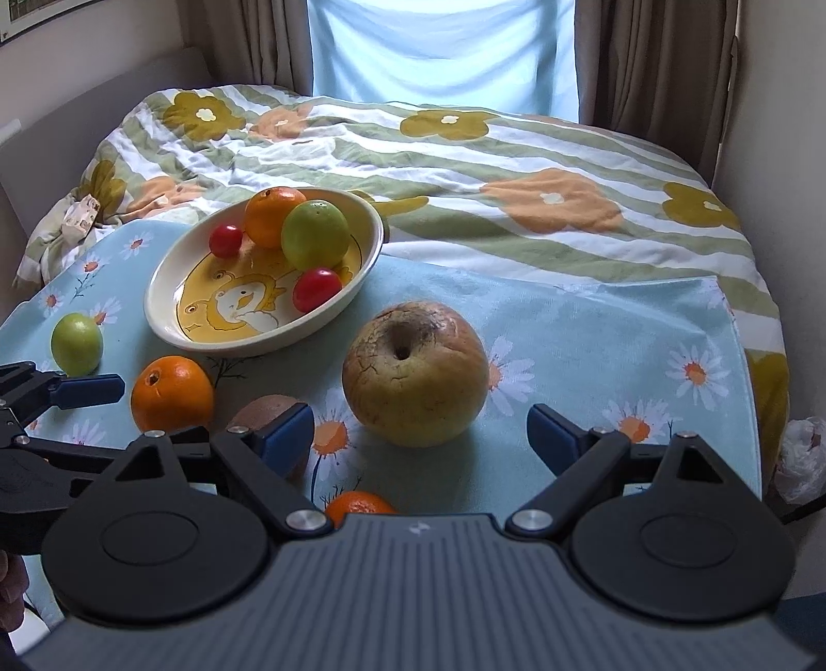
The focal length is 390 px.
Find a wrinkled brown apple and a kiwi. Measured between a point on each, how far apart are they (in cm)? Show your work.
Wrinkled brown apple: at (416, 372), depth ≈ 16.3 cm
Kiwi: at (260, 408), depth ≈ 18.3 cm
Gap in the image plane ≈ 8.3 cm
Depth gap = 18.3 - 16.3 = 2.0 cm
Distance = sqrt(gap in the image plane^2 + depth gap^2) = sqrt(8.3^2 + 2.0^2) = 8.5 cm
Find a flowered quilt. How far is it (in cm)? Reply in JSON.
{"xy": [464, 155], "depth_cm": 85.8}
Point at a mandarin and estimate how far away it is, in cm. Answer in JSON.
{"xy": [358, 502], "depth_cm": 15.1}
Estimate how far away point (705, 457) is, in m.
0.07
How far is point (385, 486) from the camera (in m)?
0.18
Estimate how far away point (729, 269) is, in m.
0.49
